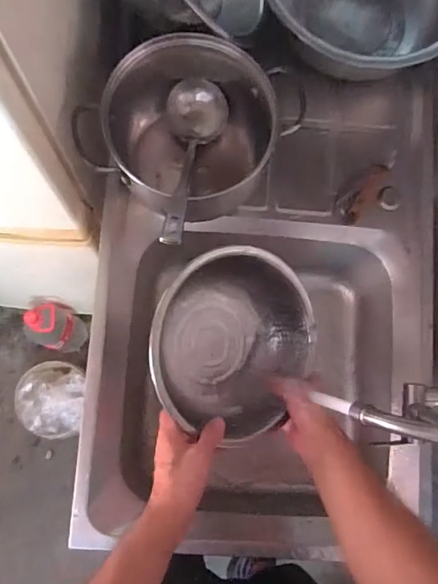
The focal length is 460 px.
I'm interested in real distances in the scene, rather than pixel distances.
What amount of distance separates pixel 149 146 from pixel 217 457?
0.53 metres

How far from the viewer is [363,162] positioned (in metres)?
0.75

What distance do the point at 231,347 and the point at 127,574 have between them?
0.32 meters

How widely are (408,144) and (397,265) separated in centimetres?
20.1

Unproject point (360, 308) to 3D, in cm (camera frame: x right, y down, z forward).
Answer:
(25.5, 3.6, 81.2)

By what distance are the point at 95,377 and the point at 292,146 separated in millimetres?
467

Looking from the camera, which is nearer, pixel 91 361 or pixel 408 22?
pixel 91 361

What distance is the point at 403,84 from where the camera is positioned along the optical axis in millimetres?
787

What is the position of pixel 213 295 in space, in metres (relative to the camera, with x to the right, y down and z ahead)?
(-0.006, 0.009, 0.608)

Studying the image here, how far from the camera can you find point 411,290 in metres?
0.69

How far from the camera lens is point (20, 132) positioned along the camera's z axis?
0.51 metres

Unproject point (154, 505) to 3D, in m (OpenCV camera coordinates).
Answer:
(-0.063, 0.214, 0.428)

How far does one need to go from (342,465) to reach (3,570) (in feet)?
4.27

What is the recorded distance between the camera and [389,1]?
0.80 m

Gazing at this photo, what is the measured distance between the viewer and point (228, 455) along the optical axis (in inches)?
30.47

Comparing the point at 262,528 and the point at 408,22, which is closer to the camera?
the point at 262,528

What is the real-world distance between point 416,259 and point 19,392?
1058mm

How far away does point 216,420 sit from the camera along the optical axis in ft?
1.67

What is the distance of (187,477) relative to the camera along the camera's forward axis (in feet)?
1.46

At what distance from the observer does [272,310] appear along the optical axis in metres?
0.63
